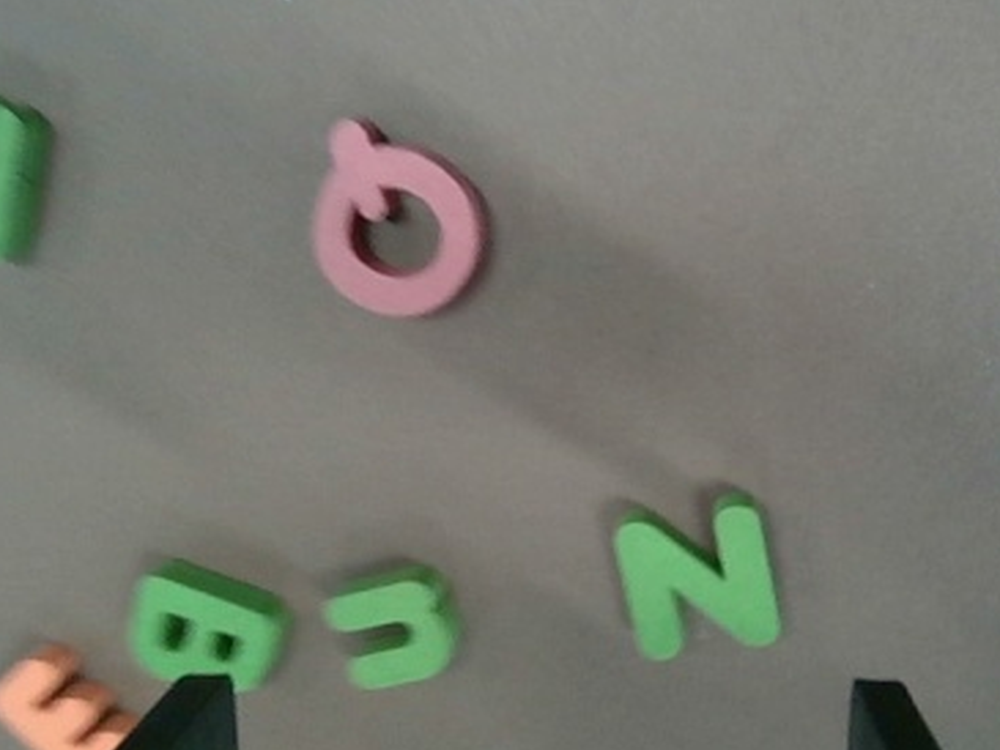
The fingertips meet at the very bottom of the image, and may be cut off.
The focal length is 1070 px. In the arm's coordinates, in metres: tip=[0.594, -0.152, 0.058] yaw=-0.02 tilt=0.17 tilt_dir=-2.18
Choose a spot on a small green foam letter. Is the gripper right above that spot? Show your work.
Small green foam letter: pixel (664, 567)
Spot straight below the gripper: (589, 562)
Gap right in the image ≈ 0.017 m
Gap up in the image ≈ 0.001 m
Image right, in the arm's axes = (cos(yaw), sin(yaw)) = (cos(-0.02), sin(-0.02)) = (1.000, -0.020)
Image up, in the arm's axes = (-sin(yaw), cos(yaw)) = (0.020, 1.000)
Move = gap right × image right + gap up × image up = 0.017 × (1.000, -0.020) + 0.001 × (0.020, 1.000) = (0.017, 0.001) m
Goal = tip + move = (0.594, -0.152) + (0.017, 0.001) = (0.611, -0.151) m
Distance to move = √(0.017² + 0.001²) = 0.017 m
Lined up (within 0.02 m)? 0.017 < 0.02, so yes
